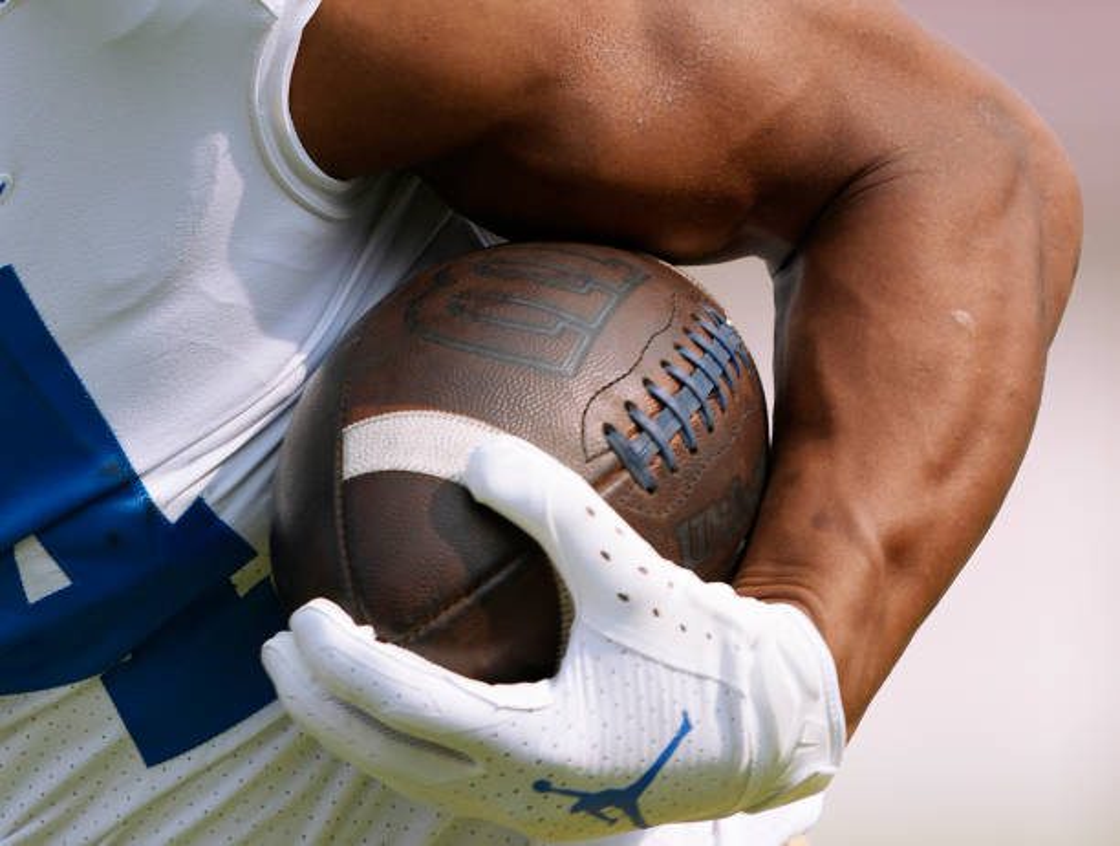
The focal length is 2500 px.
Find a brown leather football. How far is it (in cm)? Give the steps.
Location: (529, 383)
Endpoints: (273, 559), (738, 336)
Size in pixels = √((738 − 273)² + (559 − 336)²) = 516 px
True size ≈ 19.9 cm
Depth = focal length × true size ÷ size in pixels = 2500 × 19.9 ÷ 516 = 96.4 cm
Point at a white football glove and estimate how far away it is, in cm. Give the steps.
Location: (610, 694)
Endpoints: (269, 672), (840, 705)
Size in pixels = √((840 − 269)² + (705 − 672)²) = 572 px
True size ≈ 21.2 cm
Depth = focal length × true size ÷ size in pixels = 2500 × 21.2 ÷ 572 = 92.7 cm
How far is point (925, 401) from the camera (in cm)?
102.9
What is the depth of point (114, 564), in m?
1.061
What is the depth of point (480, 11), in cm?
97.8
